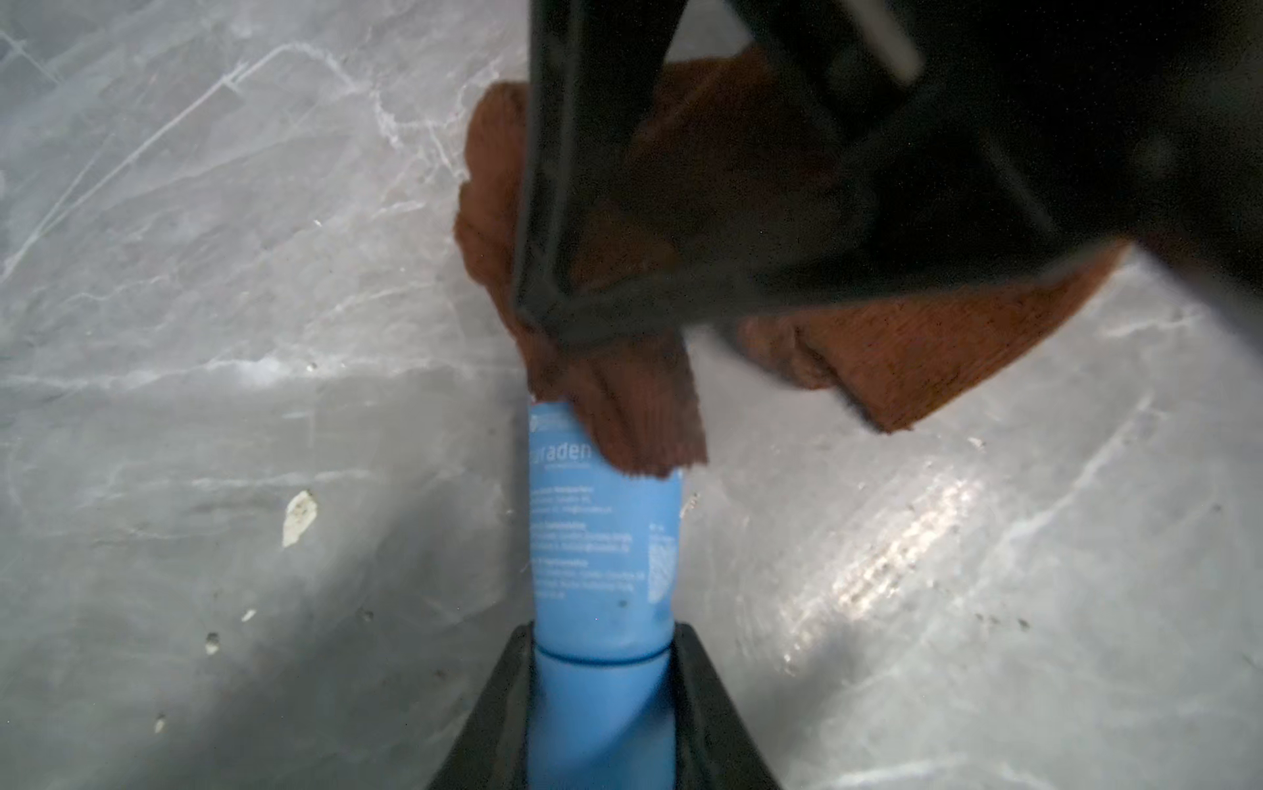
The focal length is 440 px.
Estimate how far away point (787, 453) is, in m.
0.105
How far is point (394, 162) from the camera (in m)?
0.132
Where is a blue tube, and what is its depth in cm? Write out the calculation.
Pixel: (602, 517)
Endpoints: (535, 596), (670, 597)
Span in the image = √((670 − 535)² + (597 − 596)²) = 135 px
Actual span ≈ 2.8 cm
Depth = focal length × actual span ÷ span in the image = 440 × 2.8 ÷ 135 = 9.1 cm
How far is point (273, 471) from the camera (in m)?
0.120
